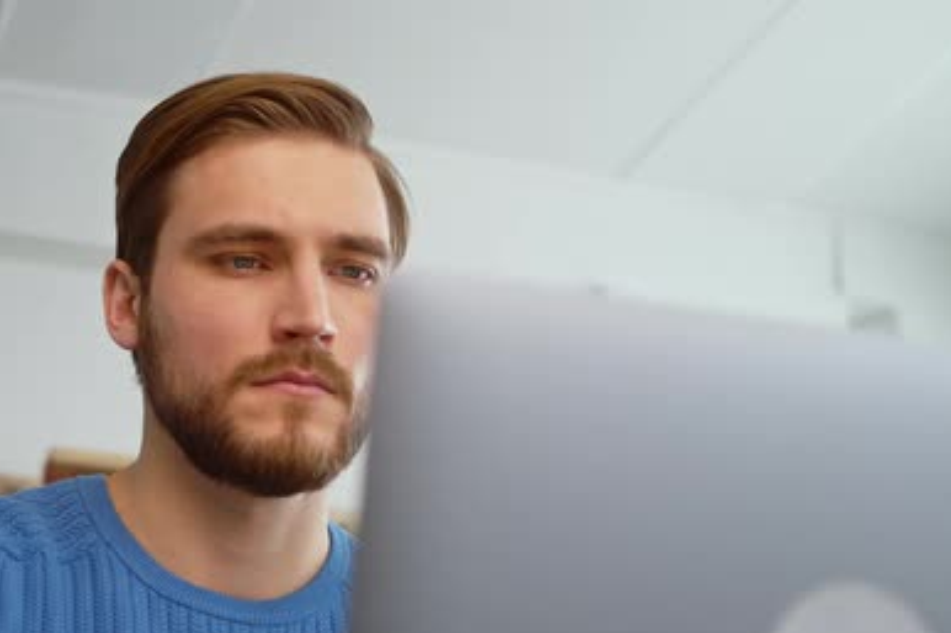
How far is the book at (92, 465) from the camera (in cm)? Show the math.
Edge pixels: (42, 473), (133, 458)
Actual span ≈ 20.6 cm
Span in pixels = √((133 - 42)² + (473 - 458)²) = 92 px
Focal length ≈ 1750 px
Distance = focal length · actual span / span in pixels = 1750 · 20.6 / 92 = 391.8 cm
